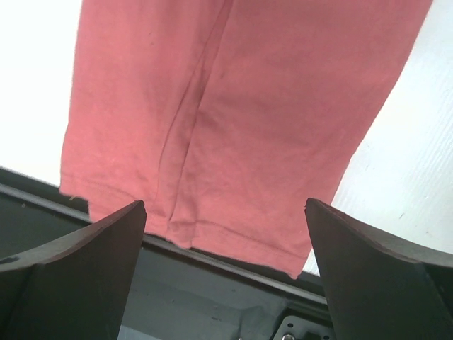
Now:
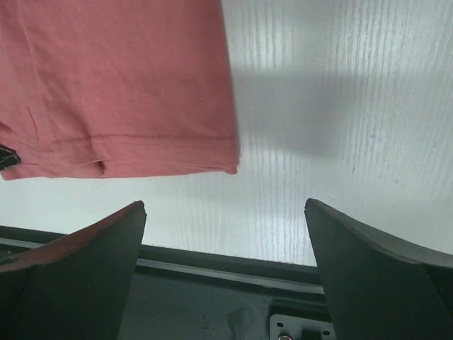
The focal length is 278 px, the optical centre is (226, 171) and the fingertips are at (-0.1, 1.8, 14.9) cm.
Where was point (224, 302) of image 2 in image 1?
[244, 298]
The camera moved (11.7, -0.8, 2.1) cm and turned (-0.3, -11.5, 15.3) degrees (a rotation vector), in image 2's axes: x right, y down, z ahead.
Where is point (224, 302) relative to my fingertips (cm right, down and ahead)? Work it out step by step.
Same point in image 1: (244, 298)
Lens distortion: small
Without the rotation = (244, 298) rotated by (0.3, 11.5, -15.3) degrees = (336, 285)
Parallax in x = 336 − 224 = 112 px
Pixels from centre = 336 − 226 = 110 px
Depth = (focal length × move right − pixels from centre × move ahead) / parallax = (278 × 11.7 − 110 × 2.1) / 112 = (3252.6 − 231) / 112 = 3021.6 / 112 = 27.0 cm
Right of the camera = (x − centre x) × depth / focal length = (224 − 226) × 27.0 / 278 = -0.2 cm
Down from the camera = (y − centre y) × depth / focal length = (302 − 171) × 27.0 / 278 = 12.7 cm
From the fingertips = (right, down, depth) − fingertips = (-0.2, 12.7, 27.0) − (-0.1, 1.8, 14.9) = (-0.1, 10.9, 12.1) cm
Between the fingers? no
